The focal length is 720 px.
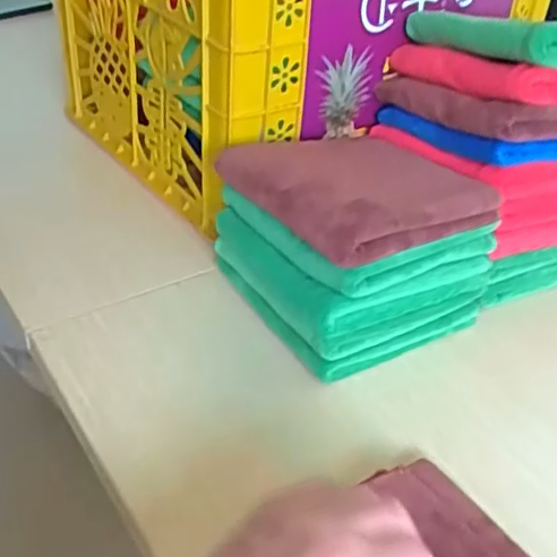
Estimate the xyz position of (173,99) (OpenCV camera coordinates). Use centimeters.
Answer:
(-10.4, -17.9, 70.6)

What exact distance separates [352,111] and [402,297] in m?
0.246

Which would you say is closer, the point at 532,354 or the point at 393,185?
the point at 393,185

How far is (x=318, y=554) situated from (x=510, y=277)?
39.8 cm

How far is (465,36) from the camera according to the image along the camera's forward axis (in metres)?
0.604

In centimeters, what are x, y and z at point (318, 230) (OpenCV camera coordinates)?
(2.8, -3.4, 50.9)

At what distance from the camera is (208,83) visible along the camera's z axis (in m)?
0.629

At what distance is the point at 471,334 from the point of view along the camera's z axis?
2.062 ft

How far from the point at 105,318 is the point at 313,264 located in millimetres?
217

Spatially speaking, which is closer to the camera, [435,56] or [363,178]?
[363,178]

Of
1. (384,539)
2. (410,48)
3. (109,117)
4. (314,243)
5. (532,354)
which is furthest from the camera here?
(109,117)

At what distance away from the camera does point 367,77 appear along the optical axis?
70.3 centimetres

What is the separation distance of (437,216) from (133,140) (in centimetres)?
41.5

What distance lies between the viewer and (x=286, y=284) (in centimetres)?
57.7

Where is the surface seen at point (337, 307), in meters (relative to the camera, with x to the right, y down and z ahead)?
(0.043, 0.020, 0.519)

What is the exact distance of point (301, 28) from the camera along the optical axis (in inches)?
24.50

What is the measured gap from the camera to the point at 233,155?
0.612 metres

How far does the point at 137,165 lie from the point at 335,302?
38.5 cm

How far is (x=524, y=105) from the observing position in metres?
0.581

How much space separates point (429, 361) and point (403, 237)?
128 millimetres

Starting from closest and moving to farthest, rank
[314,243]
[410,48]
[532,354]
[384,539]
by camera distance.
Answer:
[384,539] → [314,243] → [532,354] → [410,48]

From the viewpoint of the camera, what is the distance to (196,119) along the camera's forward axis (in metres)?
0.686

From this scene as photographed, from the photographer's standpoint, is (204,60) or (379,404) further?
(204,60)
